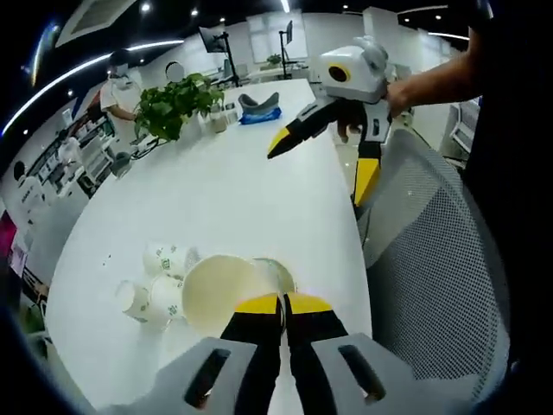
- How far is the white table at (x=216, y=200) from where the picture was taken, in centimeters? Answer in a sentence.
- The camera sees the white table at (x=216, y=200) at a depth of 40.6 cm.
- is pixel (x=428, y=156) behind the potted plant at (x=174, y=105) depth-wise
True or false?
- false
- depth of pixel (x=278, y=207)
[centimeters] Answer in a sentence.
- From the viewpoint of this photo, pixel (x=278, y=207) is 36.6 cm away.
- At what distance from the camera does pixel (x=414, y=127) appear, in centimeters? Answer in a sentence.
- Relative to the camera, pixel (x=414, y=127) sits at a depth of 208.2 cm.
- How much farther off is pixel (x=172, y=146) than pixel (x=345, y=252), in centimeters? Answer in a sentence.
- From the viewpoint, pixel (x=172, y=146) is farther than pixel (x=345, y=252) by approximately 43.5 cm.
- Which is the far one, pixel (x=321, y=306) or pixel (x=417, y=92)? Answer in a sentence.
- Of pixel (x=321, y=306) and pixel (x=417, y=92), the camera is farther from pixel (x=417, y=92).
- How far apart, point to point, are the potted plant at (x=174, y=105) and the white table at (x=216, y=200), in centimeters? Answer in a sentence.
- A string stretched from the potted plant at (x=174, y=105) to the white table at (x=216, y=200) would measure 44.5 cm.
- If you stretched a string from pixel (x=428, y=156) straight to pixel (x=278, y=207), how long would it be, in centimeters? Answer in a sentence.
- From pixel (x=428, y=156) to pixel (x=278, y=207) it is 29.0 cm.
